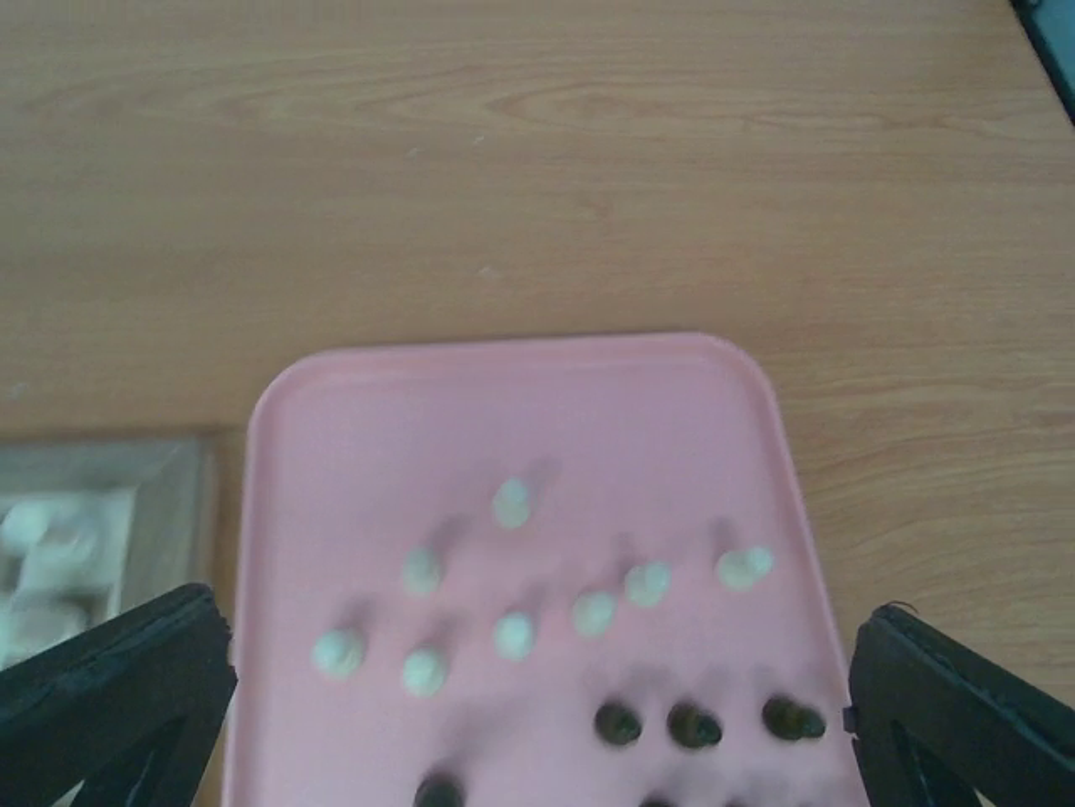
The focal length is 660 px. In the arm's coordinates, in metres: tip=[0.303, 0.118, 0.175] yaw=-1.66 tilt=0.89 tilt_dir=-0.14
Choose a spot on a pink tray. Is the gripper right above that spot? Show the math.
Pink tray: pixel (647, 446)
Spot straight below the gripper: (515, 681)
Gap right in the image ≈ 0.055 m
Gap up in the image ≈ 0.095 m
Image right, in the arm's axes = (cos(yaw), sin(yaw)) = (cos(-1.66), sin(-1.66)) = (-0.089, -0.996)
Image up, in the arm's axes = (-sin(yaw), cos(yaw)) = (0.996, -0.089)
Move = gap right × image right + gap up × image up = 0.055 × (-0.089, -0.996) + 0.095 × (0.996, -0.089) = (0.090, -0.063) m
Goal = tip + move = (0.303, 0.118) + (0.090, -0.063) = (0.393, 0.055) m
Length of the move = √(0.090² + (-0.063)²) = 0.110 m
Lined up (within 0.02 m)? 0.110 ≥ 0.02, so no
